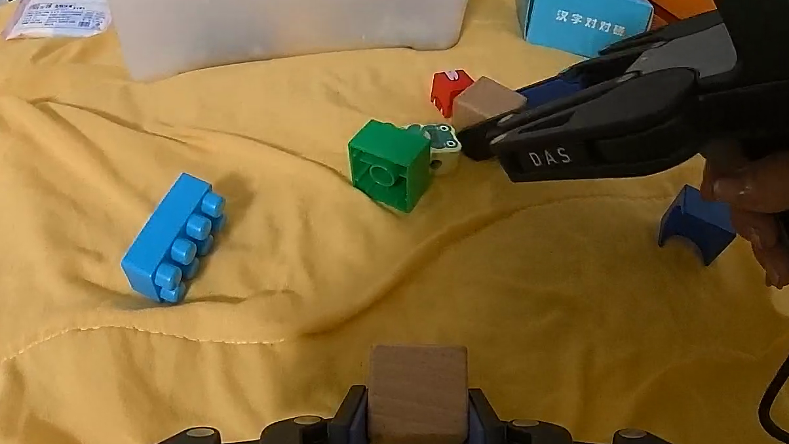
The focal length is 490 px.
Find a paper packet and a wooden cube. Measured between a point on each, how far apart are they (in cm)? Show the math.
Paper packet: at (59, 11), depth ≈ 28.6 cm
Wooden cube: at (417, 397), depth ≈ 13.7 cm
Offset in the image plane ≈ 41.3 cm
Depth offset = 28.6 - 13.7 = 14.9 cm
Distance = √(offset in the image plane² + depth offset²) = √(41.3² + 14.9²) = 43.9 cm
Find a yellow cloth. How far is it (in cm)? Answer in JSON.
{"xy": [88, 382], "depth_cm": 14.7}
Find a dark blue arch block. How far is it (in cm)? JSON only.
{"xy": [694, 224], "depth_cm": 20.5}
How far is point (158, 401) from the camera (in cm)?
14.9
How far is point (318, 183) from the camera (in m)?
0.22
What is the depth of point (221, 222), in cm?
19.6
